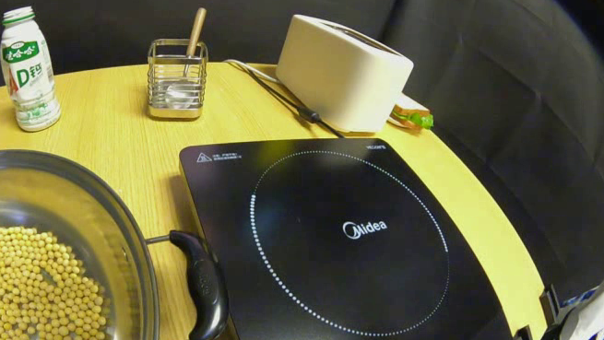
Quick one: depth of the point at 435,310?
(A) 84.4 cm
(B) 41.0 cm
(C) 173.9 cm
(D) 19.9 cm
D
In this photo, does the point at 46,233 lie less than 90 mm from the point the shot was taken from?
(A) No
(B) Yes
A
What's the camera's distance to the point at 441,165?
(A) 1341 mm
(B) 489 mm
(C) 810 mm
B
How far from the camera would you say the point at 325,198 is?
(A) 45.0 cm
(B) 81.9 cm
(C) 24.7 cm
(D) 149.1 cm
C
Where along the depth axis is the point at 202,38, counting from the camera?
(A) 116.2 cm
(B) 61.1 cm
B
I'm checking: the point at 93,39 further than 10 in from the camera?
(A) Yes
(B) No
A
